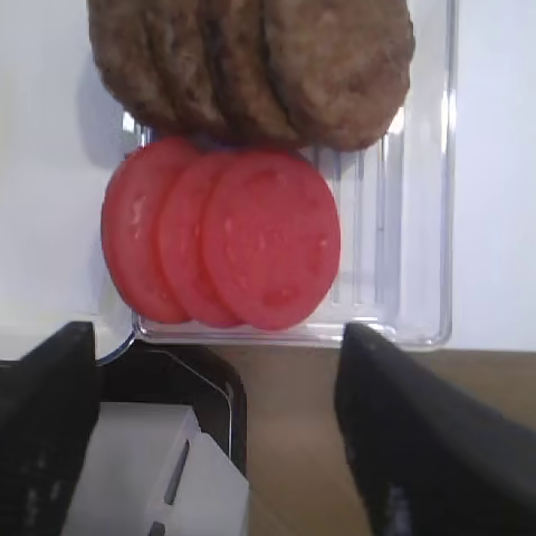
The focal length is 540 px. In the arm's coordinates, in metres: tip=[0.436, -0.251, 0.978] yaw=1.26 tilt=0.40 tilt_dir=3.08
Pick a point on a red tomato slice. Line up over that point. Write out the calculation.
Red tomato slice: at (269, 223)
Going straight down, the gripper lands at: (242, 313)
Offset right in the image ≈ 0.011 m
Offset up in the image ≈ 0.039 m
Image right, in the arm's axes = (cos(yaw), sin(yaw)) = (cos(1.26), sin(1.26)) = (0.306, 0.952)
Image up, in the arm's axes = (-sin(yaw), cos(yaw)) = (-0.952, 0.306)
Move = offset right × image right + offset up × image up = 0.011 × (0.306, 0.952) + 0.039 × (-0.952, 0.306) = (-0.034, 0.022) m
Goal = tip + move = (0.436, -0.251) + (-0.034, 0.022) = (0.402, -0.229) m
Length of the move = √((-0.034)² + 0.022²) = 0.040 m
Lined up before moving (within 0.02 m)? 0.040 ≥ 0.02, so no
